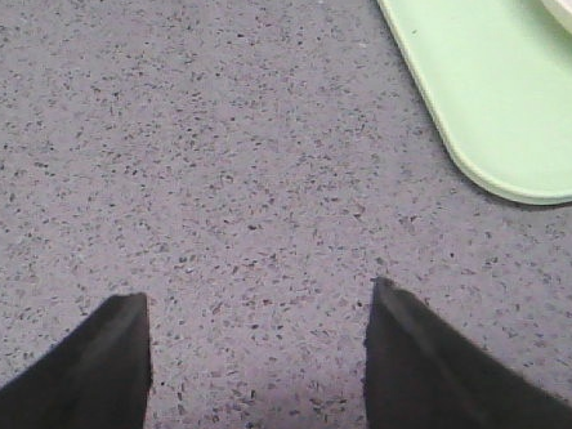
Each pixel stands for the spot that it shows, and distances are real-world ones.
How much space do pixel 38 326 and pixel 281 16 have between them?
0.199m

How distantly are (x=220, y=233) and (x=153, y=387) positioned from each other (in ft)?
0.218

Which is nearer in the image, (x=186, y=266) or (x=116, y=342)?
(x=116, y=342)

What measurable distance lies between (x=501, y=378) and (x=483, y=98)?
24.4 cm

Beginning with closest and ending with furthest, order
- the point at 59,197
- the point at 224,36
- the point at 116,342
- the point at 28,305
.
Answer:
the point at 116,342, the point at 28,305, the point at 59,197, the point at 224,36

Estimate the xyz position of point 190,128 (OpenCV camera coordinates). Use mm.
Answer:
(-44, -40, 290)

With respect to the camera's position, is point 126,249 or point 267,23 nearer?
point 126,249

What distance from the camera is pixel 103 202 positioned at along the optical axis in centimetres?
26.5

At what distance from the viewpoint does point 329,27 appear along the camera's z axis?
1.086 feet

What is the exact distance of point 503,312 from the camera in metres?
0.249

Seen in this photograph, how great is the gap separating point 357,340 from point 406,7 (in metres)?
0.190

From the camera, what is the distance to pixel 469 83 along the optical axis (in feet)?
1.020

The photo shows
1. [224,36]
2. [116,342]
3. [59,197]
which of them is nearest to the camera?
[116,342]

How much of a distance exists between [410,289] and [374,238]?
2.5cm

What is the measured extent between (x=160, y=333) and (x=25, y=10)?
20.0cm

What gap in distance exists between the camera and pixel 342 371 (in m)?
0.232

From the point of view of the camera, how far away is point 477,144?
289mm

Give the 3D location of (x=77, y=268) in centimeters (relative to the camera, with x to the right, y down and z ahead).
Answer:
(-8.2, 2.1, 24.8)

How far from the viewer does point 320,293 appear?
0.814 ft

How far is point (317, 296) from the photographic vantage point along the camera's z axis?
0.812 feet

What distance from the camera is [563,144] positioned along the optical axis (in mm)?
292

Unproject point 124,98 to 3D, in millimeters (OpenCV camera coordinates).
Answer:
(-77, -55, 299)

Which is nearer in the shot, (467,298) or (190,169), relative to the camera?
(467,298)
